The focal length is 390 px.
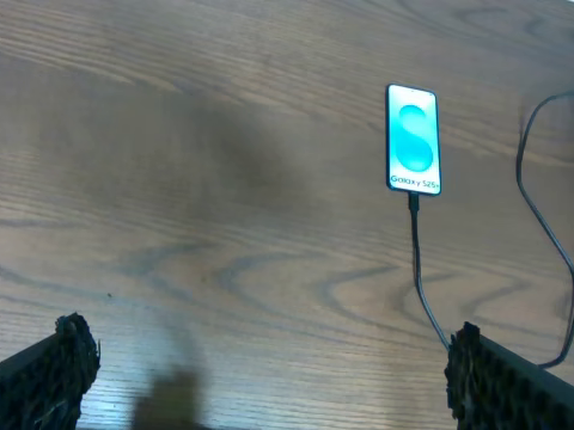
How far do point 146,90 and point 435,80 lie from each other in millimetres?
413

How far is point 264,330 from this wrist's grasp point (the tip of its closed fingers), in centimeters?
33.8

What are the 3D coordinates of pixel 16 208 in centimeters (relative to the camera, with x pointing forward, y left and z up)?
(38.7, 27.9, 0.7)

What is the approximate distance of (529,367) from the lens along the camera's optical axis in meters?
0.08

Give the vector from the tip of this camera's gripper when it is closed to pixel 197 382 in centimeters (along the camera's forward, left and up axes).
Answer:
(29.4, 8.6, -13.6)

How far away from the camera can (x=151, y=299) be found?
0.40 metres

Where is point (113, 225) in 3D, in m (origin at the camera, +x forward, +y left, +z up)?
(0.407, 0.186, -0.011)

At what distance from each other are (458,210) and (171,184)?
373 millimetres

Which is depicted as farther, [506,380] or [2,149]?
[2,149]

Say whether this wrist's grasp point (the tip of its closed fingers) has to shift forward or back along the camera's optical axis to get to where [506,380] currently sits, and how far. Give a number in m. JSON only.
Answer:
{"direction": "back", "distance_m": 0.017}

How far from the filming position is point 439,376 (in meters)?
0.46

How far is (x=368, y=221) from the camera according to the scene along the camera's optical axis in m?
0.49

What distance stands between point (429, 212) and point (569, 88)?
37.3 cm

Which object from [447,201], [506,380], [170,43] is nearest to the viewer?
[506,380]

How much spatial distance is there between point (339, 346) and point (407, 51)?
0.44 metres

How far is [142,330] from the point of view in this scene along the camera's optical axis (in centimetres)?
38.8

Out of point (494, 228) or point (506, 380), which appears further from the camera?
point (494, 228)

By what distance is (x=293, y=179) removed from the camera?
1.568 ft

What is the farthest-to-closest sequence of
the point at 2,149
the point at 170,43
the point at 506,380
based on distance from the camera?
the point at 170,43 > the point at 2,149 > the point at 506,380

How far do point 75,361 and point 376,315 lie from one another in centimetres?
40.3

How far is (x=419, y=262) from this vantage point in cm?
49.0

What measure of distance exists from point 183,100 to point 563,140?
576 millimetres

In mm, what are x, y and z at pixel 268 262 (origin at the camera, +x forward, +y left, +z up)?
(441, 21, -53)

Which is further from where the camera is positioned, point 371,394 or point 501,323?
point 501,323

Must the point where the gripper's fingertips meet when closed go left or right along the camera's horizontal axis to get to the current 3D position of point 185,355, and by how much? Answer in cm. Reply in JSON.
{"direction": "left", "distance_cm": 9.9}

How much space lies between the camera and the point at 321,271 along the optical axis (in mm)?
454

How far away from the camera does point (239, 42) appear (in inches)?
20.37
